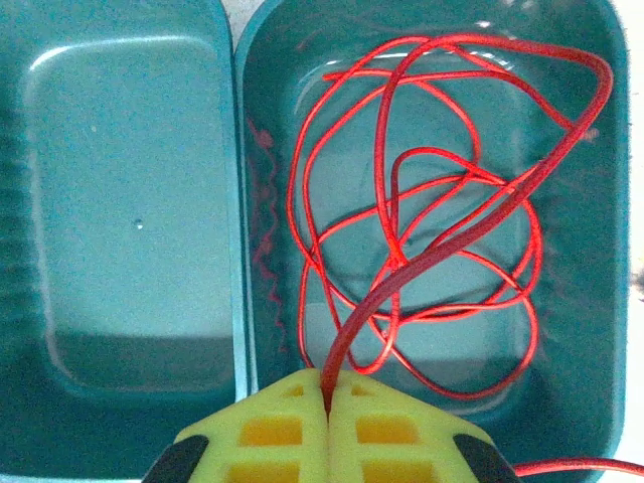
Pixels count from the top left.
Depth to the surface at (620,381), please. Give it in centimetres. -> 16.6
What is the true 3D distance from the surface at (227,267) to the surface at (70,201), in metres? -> 0.105
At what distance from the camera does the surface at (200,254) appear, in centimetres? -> 23.5
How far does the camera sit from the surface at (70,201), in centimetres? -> 23.8
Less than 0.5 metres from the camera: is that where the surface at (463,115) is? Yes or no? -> Yes
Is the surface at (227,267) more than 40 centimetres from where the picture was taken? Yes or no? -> No
